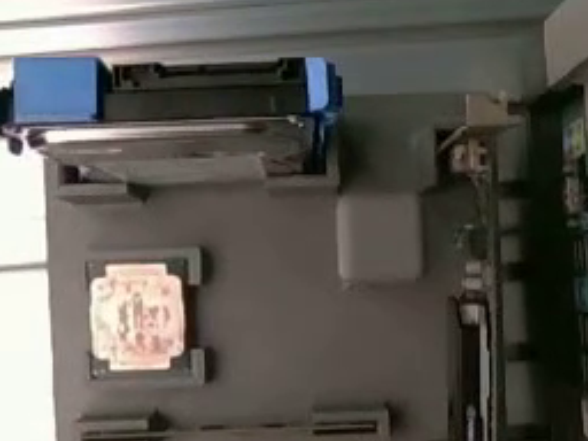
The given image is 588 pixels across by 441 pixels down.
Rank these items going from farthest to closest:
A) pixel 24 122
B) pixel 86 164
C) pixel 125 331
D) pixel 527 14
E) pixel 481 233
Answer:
pixel 527 14 → pixel 125 331 → pixel 481 233 → pixel 86 164 → pixel 24 122

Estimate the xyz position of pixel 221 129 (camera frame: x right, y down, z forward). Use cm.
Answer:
(-2.3, -2.9, 29.6)

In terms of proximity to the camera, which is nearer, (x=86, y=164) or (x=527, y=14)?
(x=86, y=164)

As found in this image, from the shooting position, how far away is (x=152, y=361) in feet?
1.368

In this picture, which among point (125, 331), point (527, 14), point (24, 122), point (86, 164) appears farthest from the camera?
point (527, 14)

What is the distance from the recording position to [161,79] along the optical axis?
0.292 meters

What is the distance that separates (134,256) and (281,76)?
16.2cm

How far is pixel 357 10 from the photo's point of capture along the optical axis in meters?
0.450

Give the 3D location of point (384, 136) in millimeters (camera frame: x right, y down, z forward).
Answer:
(44, -40, 436)

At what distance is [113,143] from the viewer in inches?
11.98

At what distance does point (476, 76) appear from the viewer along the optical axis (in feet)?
1.463

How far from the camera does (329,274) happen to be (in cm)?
43.2

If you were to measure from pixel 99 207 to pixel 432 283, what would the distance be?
0.535ft

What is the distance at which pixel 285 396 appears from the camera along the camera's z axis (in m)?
0.427

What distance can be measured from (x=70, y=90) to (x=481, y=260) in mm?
172

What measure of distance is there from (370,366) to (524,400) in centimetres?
7.8

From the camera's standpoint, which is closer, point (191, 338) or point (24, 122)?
point (24, 122)

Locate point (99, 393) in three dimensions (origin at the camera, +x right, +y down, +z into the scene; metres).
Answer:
(-0.092, 0.083, 0.428)

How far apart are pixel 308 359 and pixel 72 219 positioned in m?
0.131

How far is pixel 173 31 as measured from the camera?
45.2 centimetres

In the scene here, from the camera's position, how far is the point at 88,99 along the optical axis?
287mm

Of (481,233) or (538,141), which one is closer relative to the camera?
(481,233)

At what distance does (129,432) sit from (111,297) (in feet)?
0.206
